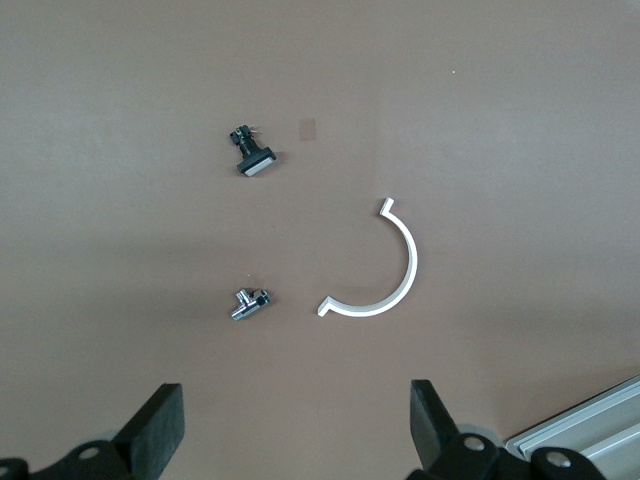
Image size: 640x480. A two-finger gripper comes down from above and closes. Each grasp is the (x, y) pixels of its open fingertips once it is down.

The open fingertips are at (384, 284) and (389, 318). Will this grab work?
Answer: Yes

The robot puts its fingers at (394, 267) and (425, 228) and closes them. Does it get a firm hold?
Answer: Yes

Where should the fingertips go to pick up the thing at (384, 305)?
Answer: [[394, 281], [412, 292]]

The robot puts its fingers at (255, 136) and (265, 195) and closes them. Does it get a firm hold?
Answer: No

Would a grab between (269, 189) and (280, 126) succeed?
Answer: No

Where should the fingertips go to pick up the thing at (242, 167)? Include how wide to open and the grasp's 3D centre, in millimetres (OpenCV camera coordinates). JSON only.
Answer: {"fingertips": [[233, 172], [275, 142]], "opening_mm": 72, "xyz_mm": [-95, -121, 539]}

